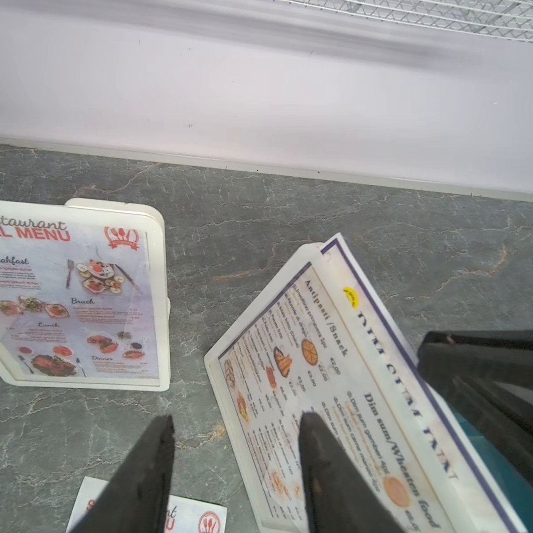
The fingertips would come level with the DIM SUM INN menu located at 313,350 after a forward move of 78 millimetres.
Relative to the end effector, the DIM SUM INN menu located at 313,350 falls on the right.
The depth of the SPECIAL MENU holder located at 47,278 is 213 millimetres.
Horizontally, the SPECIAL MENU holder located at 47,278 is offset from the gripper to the left.
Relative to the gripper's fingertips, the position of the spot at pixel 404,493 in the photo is lower.
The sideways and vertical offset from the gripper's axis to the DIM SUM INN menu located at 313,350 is 51 millimetres right and 39 millimetres down.
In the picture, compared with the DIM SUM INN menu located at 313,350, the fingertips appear lower.
